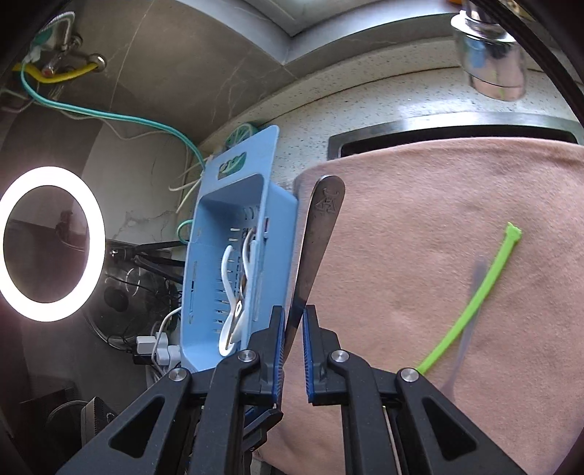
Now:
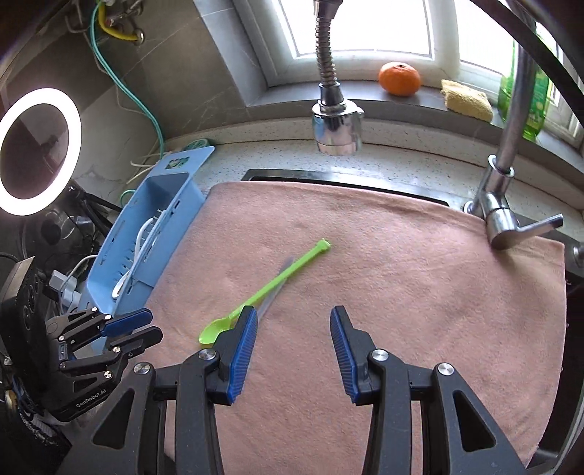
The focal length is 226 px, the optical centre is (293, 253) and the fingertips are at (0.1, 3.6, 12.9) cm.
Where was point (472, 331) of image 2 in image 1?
out of view
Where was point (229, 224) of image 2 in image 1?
[363, 229]
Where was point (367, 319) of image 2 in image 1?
[570, 320]
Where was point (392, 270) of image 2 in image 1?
[582, 250]
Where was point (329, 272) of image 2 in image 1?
[528, 270]
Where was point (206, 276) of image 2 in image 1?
[360, 315]
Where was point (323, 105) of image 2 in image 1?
[476, 21]
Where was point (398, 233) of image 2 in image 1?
[573, 196]
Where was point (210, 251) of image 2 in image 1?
[350, 276]
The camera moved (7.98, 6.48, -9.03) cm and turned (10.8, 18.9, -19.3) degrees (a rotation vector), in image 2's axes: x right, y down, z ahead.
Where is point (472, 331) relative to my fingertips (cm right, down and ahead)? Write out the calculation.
In image 1: out of view, so can't triangulate
Estimated depth ≈ 14.8 cm
Right of the camera ≈ 16.2 cm
Down from the camera ≈ 7.0 cm
Offset = (right, down, depth) − fingertips = (16.2, 7.0, 14.8) − (0.1, 3.6, 12.9) = (16.1, 3.4, 1.9) cm
If I closed now, would that point be between the fingertips? no
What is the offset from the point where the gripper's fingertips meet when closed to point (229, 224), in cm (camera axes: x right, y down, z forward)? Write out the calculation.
In image 1: (363, 229)
Lens distortion: small
With the camera's turn undone = (363, 229) rotated by (-10.8, -18.9, 19.3) degrees = (284, 283)
Disparity in y = 283 − 224 = 59 px
Pixels from centre = 283 − 253 = 30 px
Depth = (focal length × move down − pixels from centre × move ahead) / disparity = (226 × 6.48 − 30 × (-9.03)) / 59 = (1464.48 − (-270.9)) / 59 = 1735.38 / 59 = 29.4 cm
Right of the camera ≈ -8.5 cm
Down from the camera ≈ -3.9 cm
Offset = (right, down, depth) − fingertips = (-8.5, -3.9, 29.4) − (0.1, 3.6, 12.9) = (-8.6, -7.5, 16.5) cm
If I closed now, would that point be between the fingertips? no
